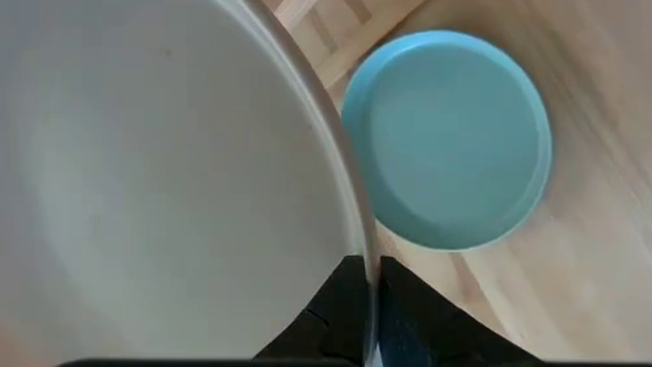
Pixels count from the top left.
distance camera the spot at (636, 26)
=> 26.6 centimeters
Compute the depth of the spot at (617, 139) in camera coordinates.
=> 28.9 centimeters
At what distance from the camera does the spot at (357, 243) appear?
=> 10.8 centimeters
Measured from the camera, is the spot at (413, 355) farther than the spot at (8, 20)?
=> no
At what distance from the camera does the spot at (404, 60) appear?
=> 36.6 centimeters
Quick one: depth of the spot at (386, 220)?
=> 41.1 centimeters
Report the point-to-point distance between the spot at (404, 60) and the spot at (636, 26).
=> 16.4 centimeters
